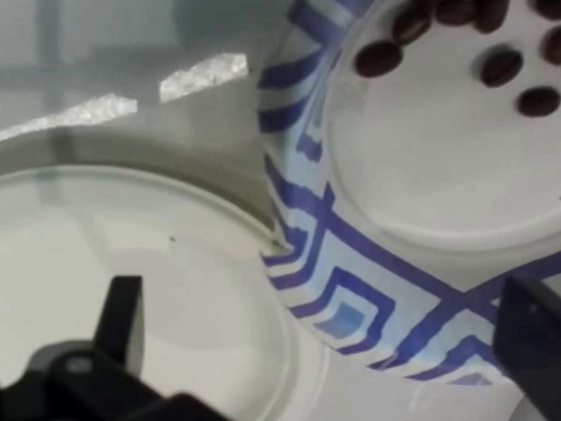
In the actual world, the spot at pixel 158,324 is how far from the plate at 10,277, in centimeters? A rough figure will do.
5
Can you measure the spot at pixel 25,404 to the spot at pixel 174,211, in centimeters? A rough figure will do.
9
Where along the depth axis is the spot at pixel 158,324, counting from the camera, in centimeters? A rough figure will do.
21
depth of the plate at 10,277
I need it in centimeters. A rough figure will do.
20
Is the spot at pixel 324,228 farther from the camera than the spot at pixel 25,404, or is it the other way around?
spot at pixel 324,228
Tell me which of the spot at pixel 548,377 and the spot at pixel 420,124 is more distant from the lens.
spot at pixel 420,124
Need depth of the spot at pixel 463,169 from the camera. I need it in centimeters. A rough figure will do.
20
Compute the depth of the spot at pixel 174,211 in camera coordinates. I need it in centimeters. A rough figure will do.
18
